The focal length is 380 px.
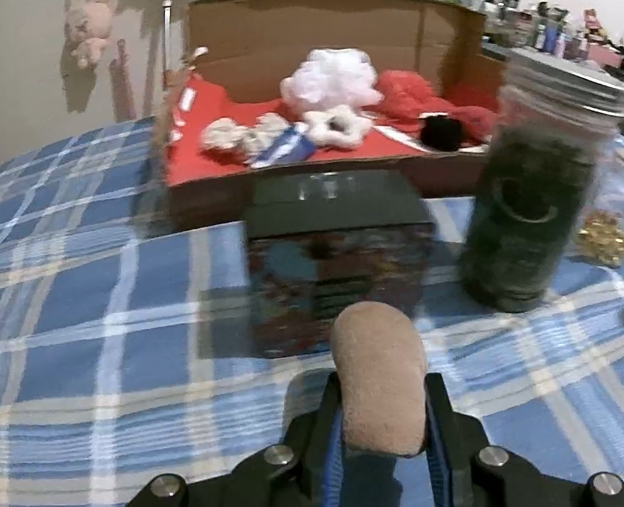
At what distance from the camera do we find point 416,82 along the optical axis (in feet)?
1.197

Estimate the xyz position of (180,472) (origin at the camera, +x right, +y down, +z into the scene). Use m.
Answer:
(-0.052, 0.078, 0.118)

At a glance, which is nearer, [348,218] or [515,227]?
[348,218]

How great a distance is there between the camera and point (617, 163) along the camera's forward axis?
0.178 m

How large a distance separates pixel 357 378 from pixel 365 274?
47mm

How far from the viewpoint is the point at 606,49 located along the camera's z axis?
105.5 cm

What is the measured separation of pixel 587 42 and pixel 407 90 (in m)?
1.347

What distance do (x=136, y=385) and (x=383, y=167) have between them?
0.180 meters

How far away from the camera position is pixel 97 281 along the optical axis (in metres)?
0.200

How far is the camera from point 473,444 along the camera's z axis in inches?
2.98

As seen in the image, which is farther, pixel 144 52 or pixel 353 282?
pixel 144 52

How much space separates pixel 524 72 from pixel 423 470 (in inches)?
6.20

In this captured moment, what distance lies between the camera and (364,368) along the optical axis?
0.334 feet

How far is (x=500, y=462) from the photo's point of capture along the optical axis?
0.214ft

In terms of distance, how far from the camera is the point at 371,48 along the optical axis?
41.7 centimetres

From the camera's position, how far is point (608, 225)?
7.74 inches

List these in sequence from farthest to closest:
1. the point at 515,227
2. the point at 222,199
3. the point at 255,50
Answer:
the point at 255,50 > the point at 222,199 > the point at 515,227

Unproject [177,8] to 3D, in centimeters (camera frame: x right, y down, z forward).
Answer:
(-48.6, -81.1, 102.1)

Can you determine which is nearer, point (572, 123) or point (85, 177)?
point (572, 123)

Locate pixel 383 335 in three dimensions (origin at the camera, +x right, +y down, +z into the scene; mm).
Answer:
(21, 24, 111)

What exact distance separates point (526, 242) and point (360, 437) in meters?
0.118

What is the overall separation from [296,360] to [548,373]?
0.381 ft

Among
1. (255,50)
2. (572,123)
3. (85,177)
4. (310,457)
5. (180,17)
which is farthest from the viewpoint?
(180,17)
